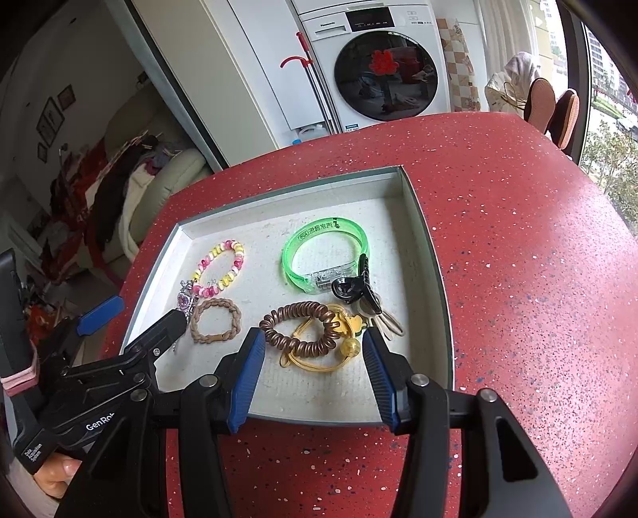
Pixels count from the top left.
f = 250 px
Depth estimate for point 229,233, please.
Point 229,233 has a depth from the camera of 29.1 centimeters.
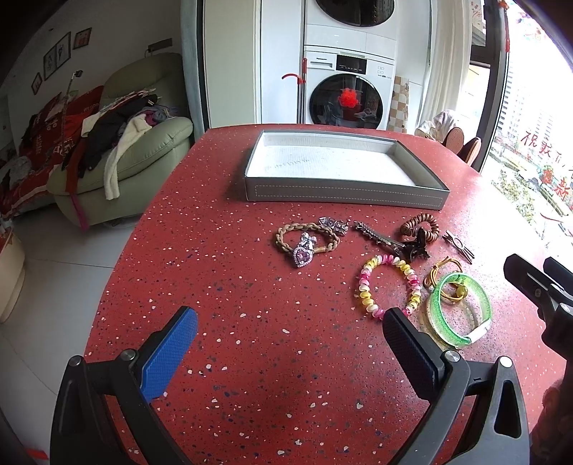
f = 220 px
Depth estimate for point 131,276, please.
Point 131,276 has a depth from the camera of 19.0 centimeters.
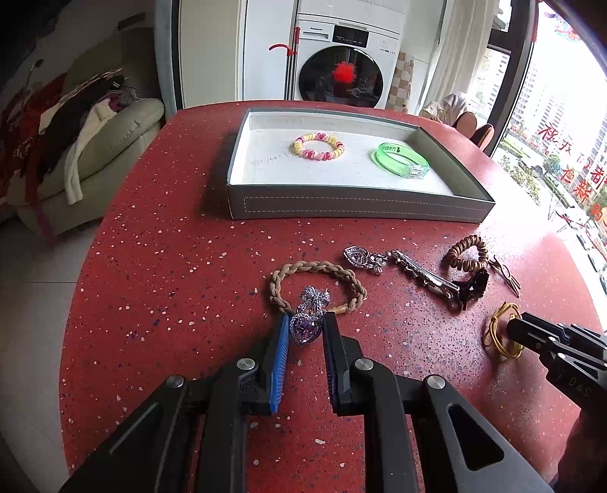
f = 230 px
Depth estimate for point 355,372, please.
Point 355,372 has a depth from the camera of 7.6 centimeters.
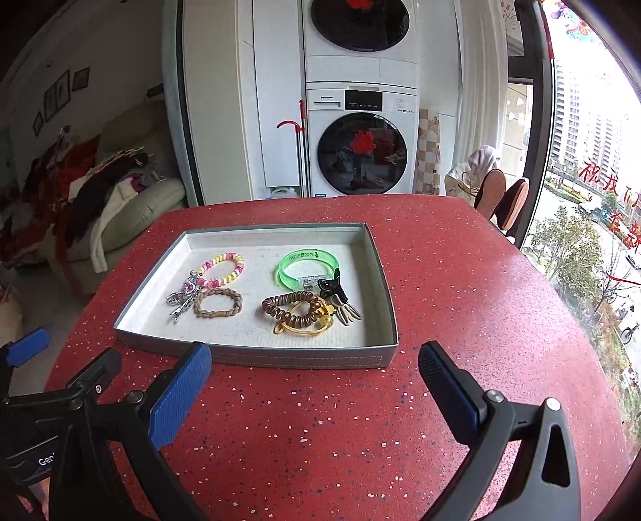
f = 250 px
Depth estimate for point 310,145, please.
Point 310,145 has a depth from the camera of 118.9 centimeters.
